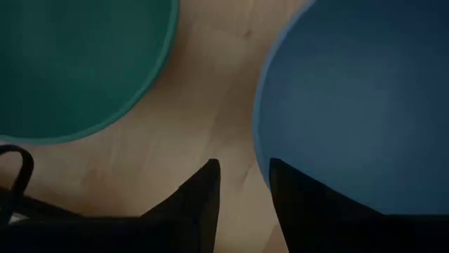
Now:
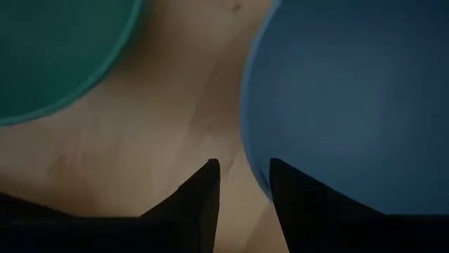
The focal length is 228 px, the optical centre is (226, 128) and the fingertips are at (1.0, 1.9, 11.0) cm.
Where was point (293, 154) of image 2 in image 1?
[303, 165]
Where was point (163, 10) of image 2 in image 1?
[185, 40]
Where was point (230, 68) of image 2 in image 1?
[244, 87]
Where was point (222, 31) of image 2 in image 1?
[236, 55]
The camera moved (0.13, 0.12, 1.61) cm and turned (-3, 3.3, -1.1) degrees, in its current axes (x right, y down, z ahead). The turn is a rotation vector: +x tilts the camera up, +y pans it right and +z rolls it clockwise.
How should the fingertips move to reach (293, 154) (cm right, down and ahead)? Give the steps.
Match in image 1: (303, 165)
Lens distortion: small
With the camera's turn undone = (303, 165) rotated by (3, -3.3, 1.1) degrees = (288, 154)
Disparity in x = 288 - 293 = -5 px, too small to triangulate
Depth ≈ 15.3 cm
Right of the camera = (x - centre x) × depth / focal length = (293 - 226) × 15.3 / 228 = 4.5 cm
Down from the camera = (y - centre y) × depth / focal length = (154 - 128) × 15.3 / 228 = 1.7 cm
Offset = (right, down, depth) - fingertips = (4.5, 1.7, 15.3) - (1.0, 1.9, 11.0) = (3.5, -0.2, 4.3) cm
Between the fingers? no
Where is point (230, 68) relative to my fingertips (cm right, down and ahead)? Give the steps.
Match in image 1: (244, 87)
Lens distortion: small
With the camera's turn undone = (244, 87) rotated by (3, -3.3, 1.1) degrees = (232, 75)
Disparity in y = 75 - 68 = 7 px, too small to triangulate
Depth ≈ 16.6 cm
Right of the camera = (x - centre x) × depth / focal length = (230 - 226) × 16.6 / 228 = 0.3 cm
Down from the camera = (y - centre y) × depth / focal length = (68 - 128) × 16.6 / 228 = -4.4 cm
Offset = (right, down, depth) - fingertips = (0.3, -4.4, 16.6) - (1.0, 1.9, 11.0) = (-0.7, -6.3, 5.6) cm
Between the fingers? no
